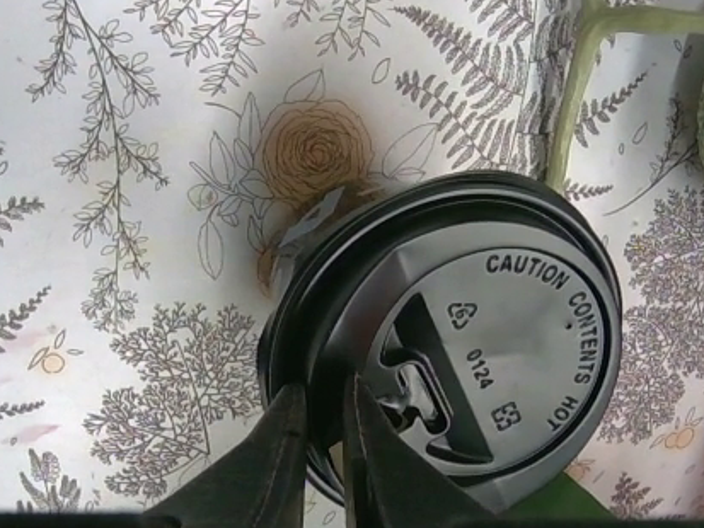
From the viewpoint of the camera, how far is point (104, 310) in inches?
8.97

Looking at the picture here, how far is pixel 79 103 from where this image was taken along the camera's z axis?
20.8 cm

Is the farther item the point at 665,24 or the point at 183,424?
the point at 183,424

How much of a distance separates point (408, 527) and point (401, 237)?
0.078 metres

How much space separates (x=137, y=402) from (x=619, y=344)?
167 millimetres

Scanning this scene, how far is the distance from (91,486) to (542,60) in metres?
0.229

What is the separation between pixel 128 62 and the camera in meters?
0.209

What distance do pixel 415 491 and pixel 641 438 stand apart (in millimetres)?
268

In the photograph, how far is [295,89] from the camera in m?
0.225

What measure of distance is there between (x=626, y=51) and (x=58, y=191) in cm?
20.7

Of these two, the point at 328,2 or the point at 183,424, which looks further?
the point at 183,424

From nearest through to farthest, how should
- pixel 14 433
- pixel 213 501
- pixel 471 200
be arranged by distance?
pixel 213 501 < pixel 471 200 < pixel 14 433

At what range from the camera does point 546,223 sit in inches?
5.87

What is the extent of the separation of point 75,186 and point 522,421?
0.154 meters

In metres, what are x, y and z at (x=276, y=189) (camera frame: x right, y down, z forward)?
(-0.026, -0.025, 0.233)

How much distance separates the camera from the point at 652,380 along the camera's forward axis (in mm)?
305

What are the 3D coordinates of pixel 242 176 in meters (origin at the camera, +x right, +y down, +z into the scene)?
(-0.037, -0.029, 0.228)

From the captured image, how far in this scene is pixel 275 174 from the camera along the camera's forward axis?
9.10 inches

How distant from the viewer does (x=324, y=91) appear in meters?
0.228

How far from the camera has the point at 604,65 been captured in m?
0.254

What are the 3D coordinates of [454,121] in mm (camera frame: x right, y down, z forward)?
(36, -50, 244)

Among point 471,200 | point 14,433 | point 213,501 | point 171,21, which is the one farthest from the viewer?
point 14,433

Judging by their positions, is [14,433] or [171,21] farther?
[14,433]
